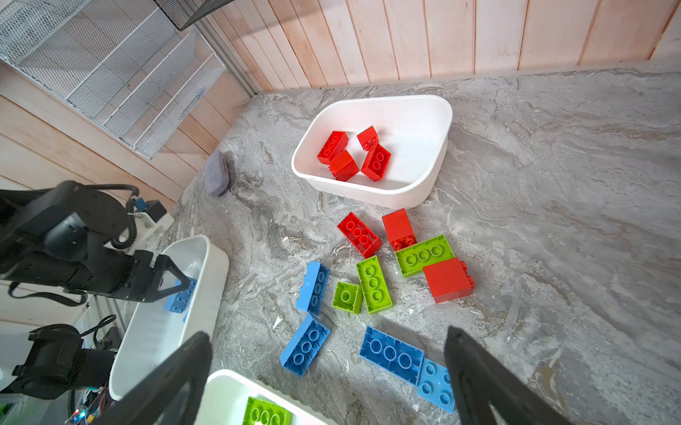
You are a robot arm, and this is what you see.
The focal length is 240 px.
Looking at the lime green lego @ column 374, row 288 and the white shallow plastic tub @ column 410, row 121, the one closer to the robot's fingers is the lime green lego.
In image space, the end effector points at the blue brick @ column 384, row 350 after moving down.
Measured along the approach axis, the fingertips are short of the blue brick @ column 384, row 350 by ten centimetres.
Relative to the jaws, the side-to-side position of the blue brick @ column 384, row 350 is seven centimetres to the right.
